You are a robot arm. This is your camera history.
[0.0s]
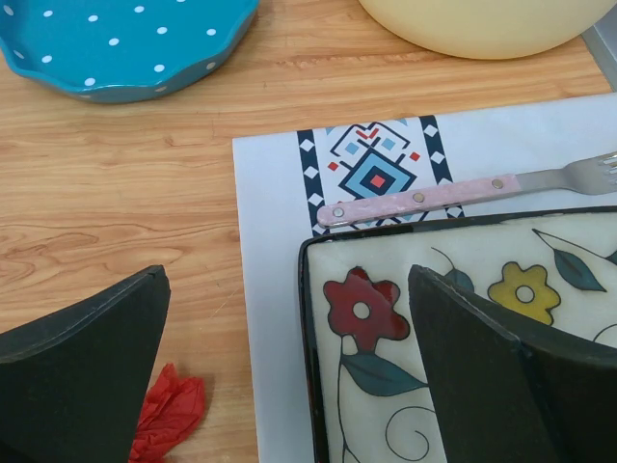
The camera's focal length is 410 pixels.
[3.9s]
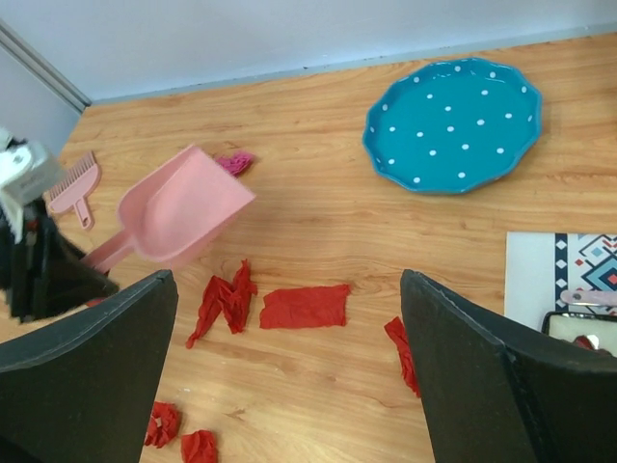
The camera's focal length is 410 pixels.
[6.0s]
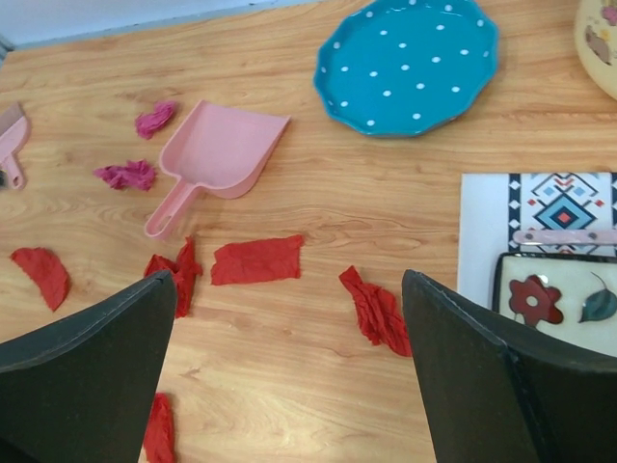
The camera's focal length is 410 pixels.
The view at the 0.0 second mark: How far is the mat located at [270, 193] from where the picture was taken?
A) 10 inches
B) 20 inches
A) 10 inches

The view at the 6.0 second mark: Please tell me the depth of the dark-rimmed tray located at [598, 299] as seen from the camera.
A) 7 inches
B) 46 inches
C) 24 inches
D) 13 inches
D) 13 inches

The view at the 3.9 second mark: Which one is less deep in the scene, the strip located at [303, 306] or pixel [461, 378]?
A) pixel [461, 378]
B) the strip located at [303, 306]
A) pixel [461, 378]

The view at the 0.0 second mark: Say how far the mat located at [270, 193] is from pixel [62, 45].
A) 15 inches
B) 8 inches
B) 8 inches

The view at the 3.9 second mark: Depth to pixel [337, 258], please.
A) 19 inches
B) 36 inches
A) 19 inches

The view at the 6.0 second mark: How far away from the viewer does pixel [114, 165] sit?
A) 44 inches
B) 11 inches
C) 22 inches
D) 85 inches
C) 22 inches

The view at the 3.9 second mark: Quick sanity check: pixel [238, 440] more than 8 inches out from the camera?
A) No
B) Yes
B) Yes

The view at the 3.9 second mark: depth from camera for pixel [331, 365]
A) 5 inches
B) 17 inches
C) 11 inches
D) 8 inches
B) 17 inches

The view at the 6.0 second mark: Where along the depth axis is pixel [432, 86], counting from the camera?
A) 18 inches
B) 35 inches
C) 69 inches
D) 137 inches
A) 18 inches

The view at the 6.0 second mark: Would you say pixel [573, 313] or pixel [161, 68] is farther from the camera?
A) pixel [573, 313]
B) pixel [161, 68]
B) pixel [161, 68]

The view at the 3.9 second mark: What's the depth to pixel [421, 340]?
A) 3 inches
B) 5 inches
B) 5 inches

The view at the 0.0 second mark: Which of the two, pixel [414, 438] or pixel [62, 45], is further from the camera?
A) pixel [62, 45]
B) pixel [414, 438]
A) pixel [62, 45]

